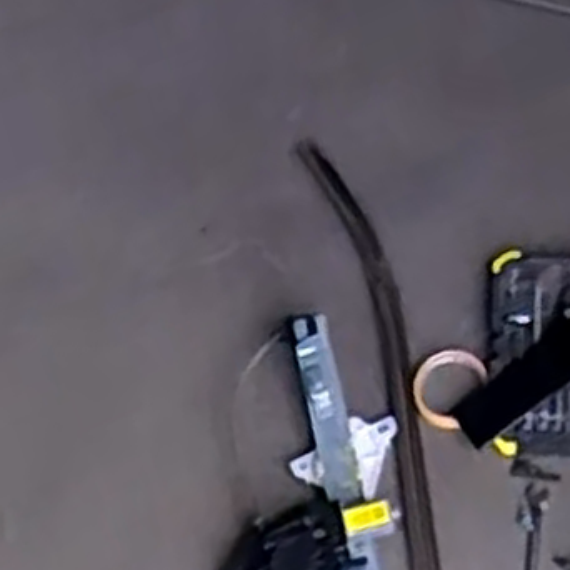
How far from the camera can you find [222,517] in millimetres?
1402

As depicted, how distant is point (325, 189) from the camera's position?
5.184 feet

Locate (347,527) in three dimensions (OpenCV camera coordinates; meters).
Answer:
(0.067, 0.255, 1.317)

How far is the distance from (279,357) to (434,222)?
26.2cm

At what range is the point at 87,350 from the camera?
1559 millimetres

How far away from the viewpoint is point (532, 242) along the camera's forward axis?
1.494m

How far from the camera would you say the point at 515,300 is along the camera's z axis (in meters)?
1.459

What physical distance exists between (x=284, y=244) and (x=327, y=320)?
0.126 meters

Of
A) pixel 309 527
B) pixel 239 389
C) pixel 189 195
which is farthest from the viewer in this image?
pixel 189 195

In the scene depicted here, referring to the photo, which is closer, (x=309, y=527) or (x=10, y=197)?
(x=309, y=527)

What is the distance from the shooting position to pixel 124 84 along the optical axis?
173.4 cm

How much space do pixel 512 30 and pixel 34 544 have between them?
0.915 metres

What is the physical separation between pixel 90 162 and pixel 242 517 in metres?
0.564

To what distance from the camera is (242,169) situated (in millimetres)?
1624

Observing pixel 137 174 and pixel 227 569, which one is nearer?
pixel 227 569

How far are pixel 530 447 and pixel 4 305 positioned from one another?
2.293 feet

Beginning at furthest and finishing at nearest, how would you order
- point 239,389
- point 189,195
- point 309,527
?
point 189,195, point 239,389, point 309,527

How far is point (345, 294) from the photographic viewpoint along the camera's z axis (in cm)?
148.1

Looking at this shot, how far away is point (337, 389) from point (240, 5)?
25.30 inches

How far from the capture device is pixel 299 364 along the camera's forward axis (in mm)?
1445

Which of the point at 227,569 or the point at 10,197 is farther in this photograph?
the point at 10,197

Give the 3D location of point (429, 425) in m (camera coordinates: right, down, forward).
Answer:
(0.164, 0.160, 1.408)

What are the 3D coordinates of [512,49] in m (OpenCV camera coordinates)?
(0.314, -0.326, 1.681)
